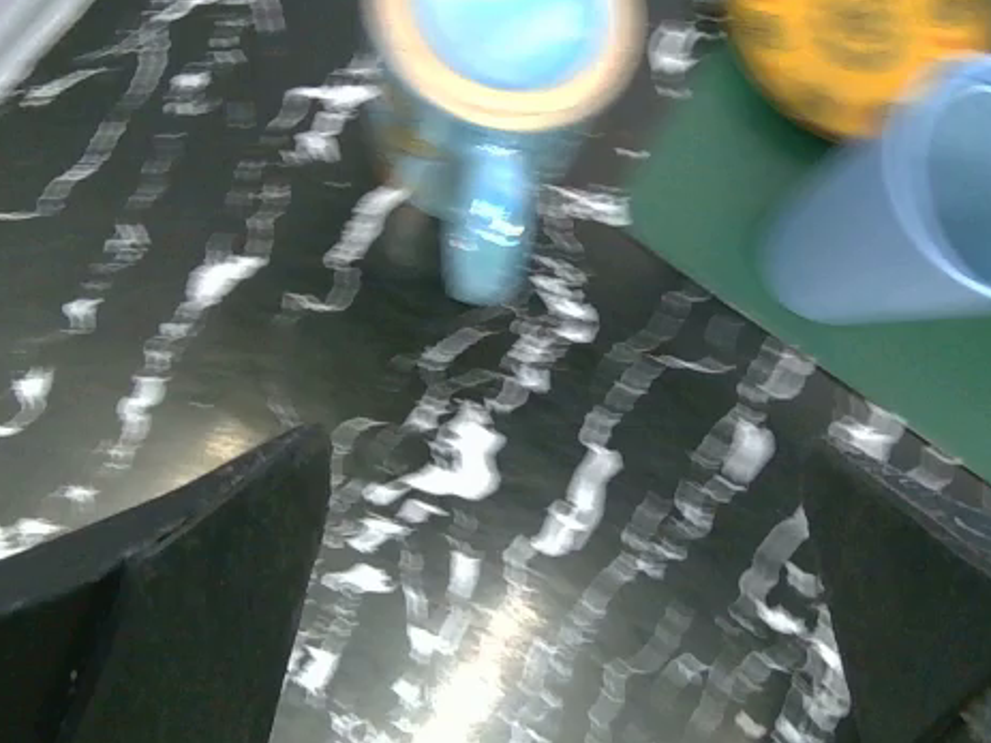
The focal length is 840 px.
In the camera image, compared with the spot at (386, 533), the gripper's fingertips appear higher.
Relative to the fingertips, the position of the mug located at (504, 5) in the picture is higher.
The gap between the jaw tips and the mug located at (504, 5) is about 17.2 centimeters.
